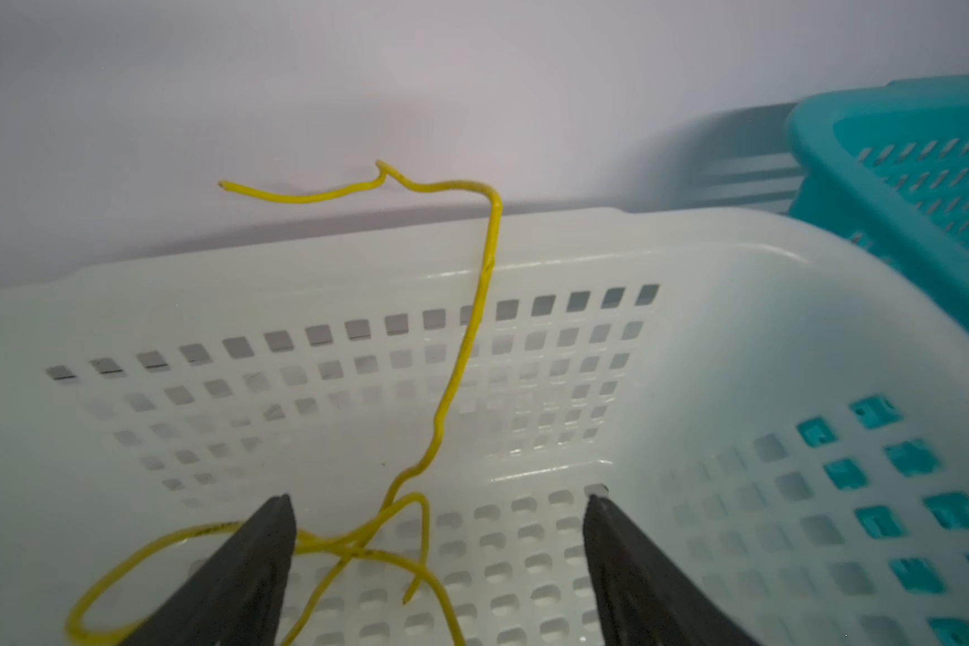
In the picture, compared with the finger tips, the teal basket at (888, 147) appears higher.
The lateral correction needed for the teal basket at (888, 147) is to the right.
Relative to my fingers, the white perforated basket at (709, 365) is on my right.
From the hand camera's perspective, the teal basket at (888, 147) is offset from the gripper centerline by 7.3 cm up.
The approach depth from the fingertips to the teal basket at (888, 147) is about 9.6 cm.
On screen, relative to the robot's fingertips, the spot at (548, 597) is lower.
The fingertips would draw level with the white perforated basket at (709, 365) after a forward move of 4.8 cm.
